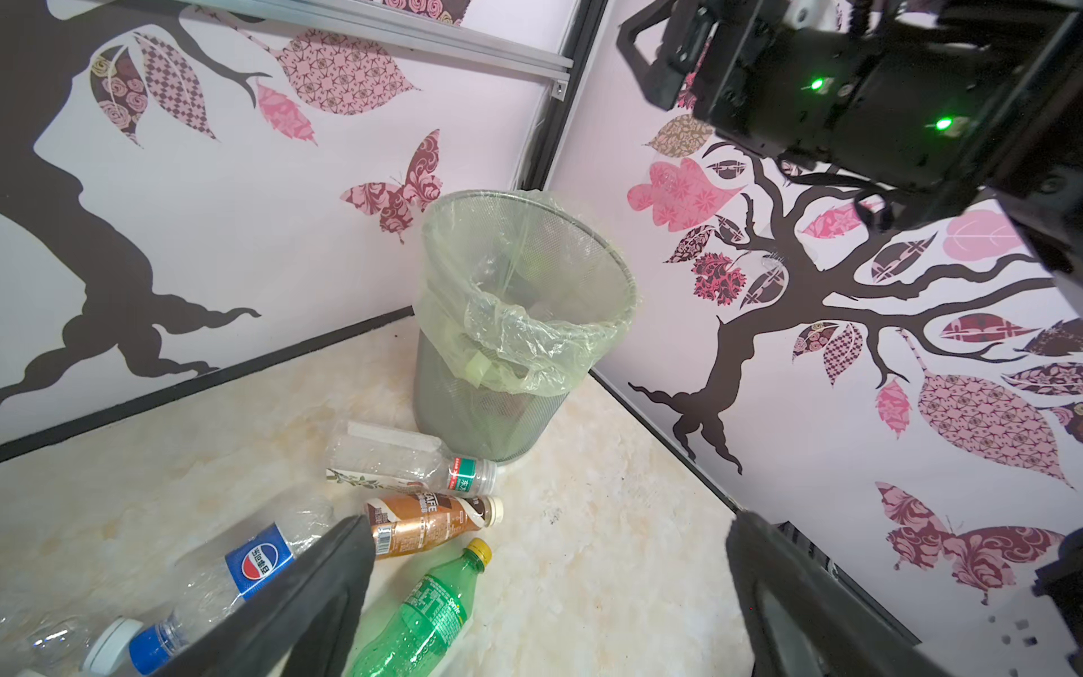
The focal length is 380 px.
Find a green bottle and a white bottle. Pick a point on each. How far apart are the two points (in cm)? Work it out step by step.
Green bottle: pixel (408, 650), depth ≈ 34.2 cm
White bottle: pixel (378, 457), depth ≈ 45.1 cm
Difference in the image plane ≈ 14.8 cm
Depth difference = 45.1 − 34.2 = 10.9 cm
Distance = √(difference in the image plane² + depth difference²) = √(14.8² + 10.9²) = 18.4 cm
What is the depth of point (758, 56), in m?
0.214
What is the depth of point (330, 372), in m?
0.563
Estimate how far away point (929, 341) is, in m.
0.482
